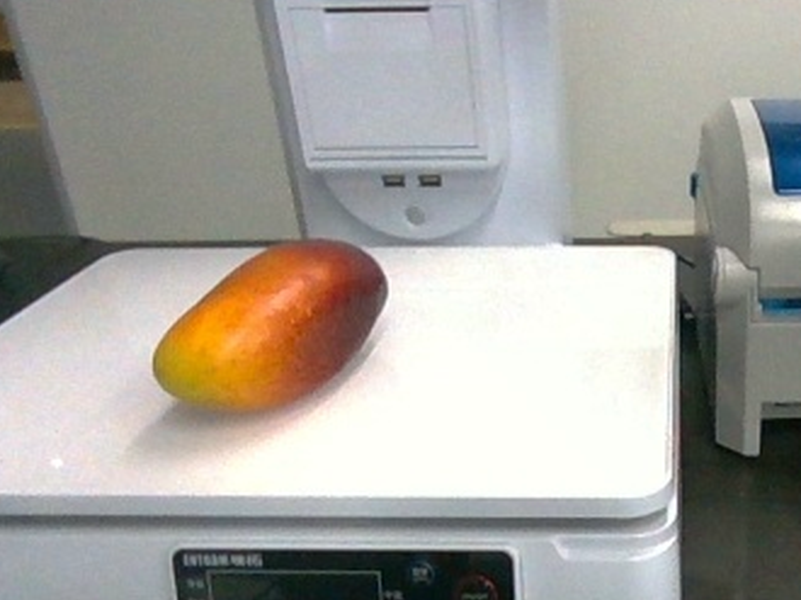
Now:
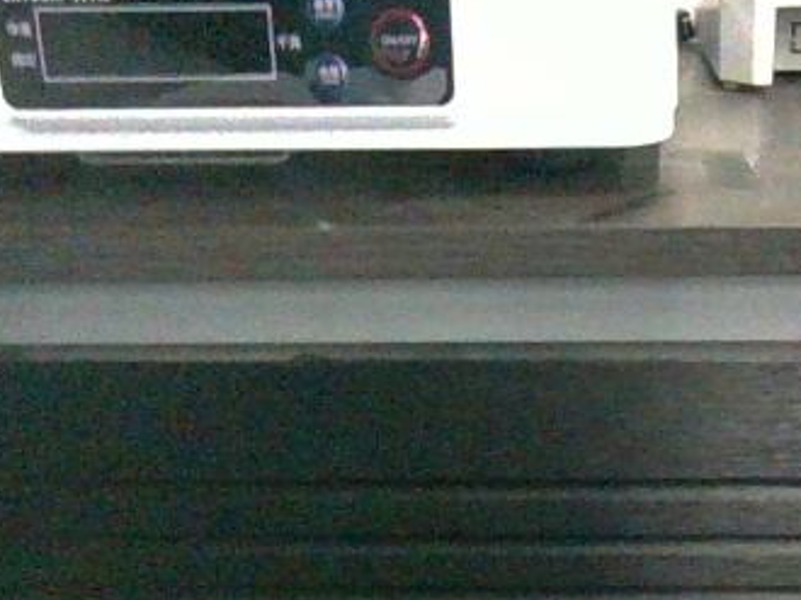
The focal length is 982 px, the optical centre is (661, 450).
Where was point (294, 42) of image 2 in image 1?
[398, 596]
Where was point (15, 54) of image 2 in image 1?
[191, 599]
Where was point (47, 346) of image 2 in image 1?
out of view
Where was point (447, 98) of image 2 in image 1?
out of view
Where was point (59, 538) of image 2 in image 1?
out of view
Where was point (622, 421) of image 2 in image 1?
out of view
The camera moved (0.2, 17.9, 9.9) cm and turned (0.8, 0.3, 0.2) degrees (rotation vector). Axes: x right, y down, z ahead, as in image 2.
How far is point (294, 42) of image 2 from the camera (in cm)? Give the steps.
Match in image 1: (398, 596)
Lens distortion: small
With the camera's turn undone = (398, 596) rotated by (-0.8, -0.3, -0.2) degrees = (392, 611)
Shift in y = 611 − 42 = 569 px
Pixels from centre = 611 − 450 = 161 px
Depth = (focal length × move down − pixels from centre × move ahead) / shift = (982 × 17.9 − 161 × 9.9) / 569 = (17577.8 − 1593.9) / 569 = 15983.9 / 569 = 28.1 cm
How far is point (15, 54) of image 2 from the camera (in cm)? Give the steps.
Match in image 1: (191, 599)
Lens distortion: small
With the camera's turn undone = (191, 599) rotated by (-0.8, -0.3, -0.2) degrees = (184, 615)
Shift in y = 615 − 54 = 561 px
Pixels from centre = 615 − 450 = 165 px
Depth = (focal length × move down − pixels from centre × move ahead) / shift = (982 × 17.9 − 165 × 9.9) / 561 = (17577.8 − 1633.5) / 561 = 15944.3 / 561 = 28.4 cm
